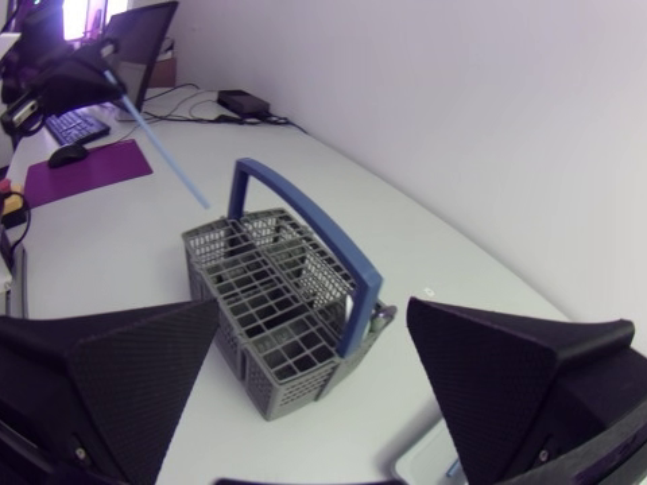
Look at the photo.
line length the point at 334,128 to the point at 76,301 (mm) = 856
depth at the point at 364,127 (mm) = 855
the point at 334,128 z distance from camera (mm) = 940
the point at 76,301 z distance from camera (mm) = 335
depth offset the point at 150,63 relative to the point at 329,360 (mm) = 437
the point at 217,154 camera depth (mm) = 772
